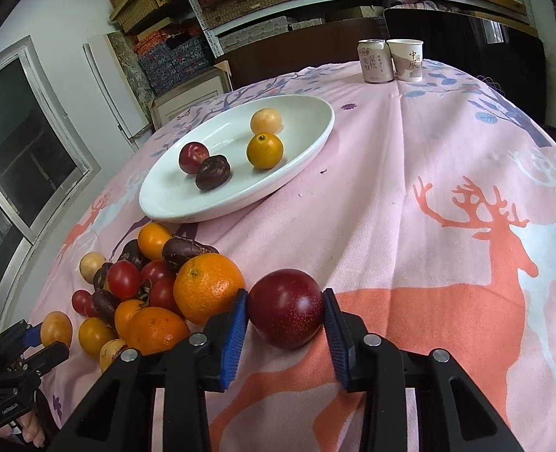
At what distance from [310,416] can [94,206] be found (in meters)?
0.558

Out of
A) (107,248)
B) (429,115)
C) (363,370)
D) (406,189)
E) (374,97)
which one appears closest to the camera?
(363,370)

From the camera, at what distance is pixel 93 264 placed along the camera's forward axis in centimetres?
21.2

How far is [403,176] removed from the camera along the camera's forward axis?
0.550 ft

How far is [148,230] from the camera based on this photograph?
198 millimetres

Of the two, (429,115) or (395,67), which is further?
(395,67)

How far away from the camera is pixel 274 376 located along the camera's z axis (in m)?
0.102

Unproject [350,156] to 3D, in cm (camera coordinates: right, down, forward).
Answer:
(7.2, -6.9, 22.0)

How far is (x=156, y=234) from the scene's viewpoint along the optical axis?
0.197m

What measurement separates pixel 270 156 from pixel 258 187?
0.192 ft

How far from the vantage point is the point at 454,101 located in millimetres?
229

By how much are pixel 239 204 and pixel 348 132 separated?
161 millimetres

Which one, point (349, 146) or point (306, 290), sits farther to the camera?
point (349, 146)

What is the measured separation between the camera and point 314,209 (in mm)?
186

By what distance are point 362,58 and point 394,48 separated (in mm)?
68

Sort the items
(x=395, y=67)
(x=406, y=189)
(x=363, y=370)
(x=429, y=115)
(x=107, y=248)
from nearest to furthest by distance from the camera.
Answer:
(x=363, y=370)
(x=406, y=189)
(x=429, y=115)
(x=107, y=248)
(x=395, y=67)

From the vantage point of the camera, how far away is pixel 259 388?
100 millimetres

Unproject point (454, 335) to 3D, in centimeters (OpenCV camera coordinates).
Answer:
(8.8, 5.4, 8.4)

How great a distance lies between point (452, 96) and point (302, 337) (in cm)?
38.1

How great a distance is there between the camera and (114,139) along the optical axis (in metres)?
1.165

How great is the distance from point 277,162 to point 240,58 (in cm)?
120.4

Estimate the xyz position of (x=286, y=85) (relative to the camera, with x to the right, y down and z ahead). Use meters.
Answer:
(0.017, -0.335, 0.492)
